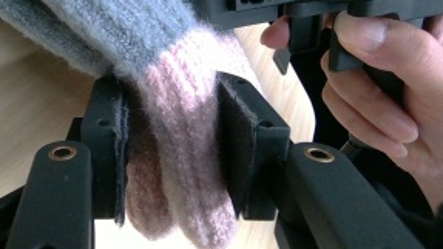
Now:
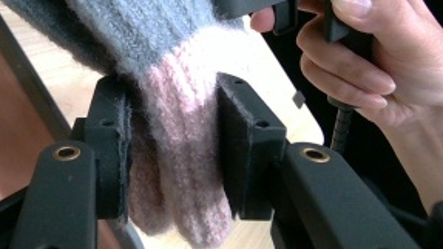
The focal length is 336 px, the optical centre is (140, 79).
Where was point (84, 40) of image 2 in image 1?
moved
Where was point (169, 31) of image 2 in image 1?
moved
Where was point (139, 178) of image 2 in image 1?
moved
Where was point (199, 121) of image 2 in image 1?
moved
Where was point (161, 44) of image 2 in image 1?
moved
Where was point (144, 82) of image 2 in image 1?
moved
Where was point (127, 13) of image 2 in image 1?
moved
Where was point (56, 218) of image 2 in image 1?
on the gripper
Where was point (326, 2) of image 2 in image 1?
moved
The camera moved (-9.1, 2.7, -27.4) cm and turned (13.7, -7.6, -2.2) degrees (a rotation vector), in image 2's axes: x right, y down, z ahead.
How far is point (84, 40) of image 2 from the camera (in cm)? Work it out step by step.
In image 1: it moved, so can't triangulate
Estimated depth ~ 9.4 cm
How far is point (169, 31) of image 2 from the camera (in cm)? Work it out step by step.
In image 1: it moved, so can't triangulate
Estimated depth ~ 9.1 cm
